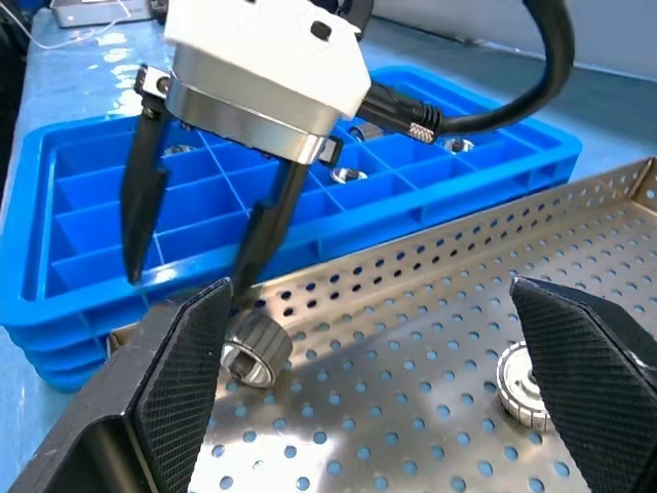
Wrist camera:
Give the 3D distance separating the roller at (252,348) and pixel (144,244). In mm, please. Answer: 68
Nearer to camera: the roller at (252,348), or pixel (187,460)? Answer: pixel (187,460)
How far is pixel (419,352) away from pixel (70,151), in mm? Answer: 311
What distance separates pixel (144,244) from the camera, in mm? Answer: 170
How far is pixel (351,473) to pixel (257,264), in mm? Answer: 96
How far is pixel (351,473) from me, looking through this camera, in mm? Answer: 167
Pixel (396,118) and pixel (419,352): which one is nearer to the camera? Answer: pixel (396,118)
